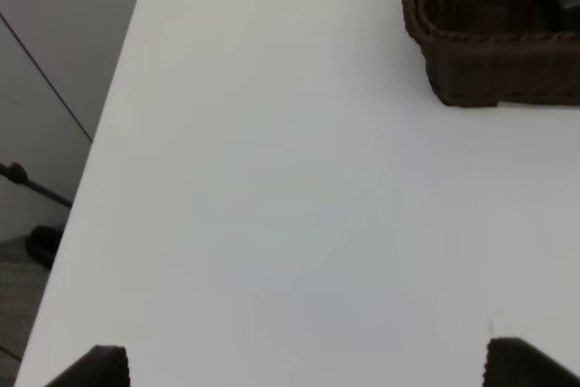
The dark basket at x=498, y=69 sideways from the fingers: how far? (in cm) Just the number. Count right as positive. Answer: 15.9
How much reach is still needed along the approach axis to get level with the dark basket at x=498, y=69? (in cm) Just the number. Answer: 36.0
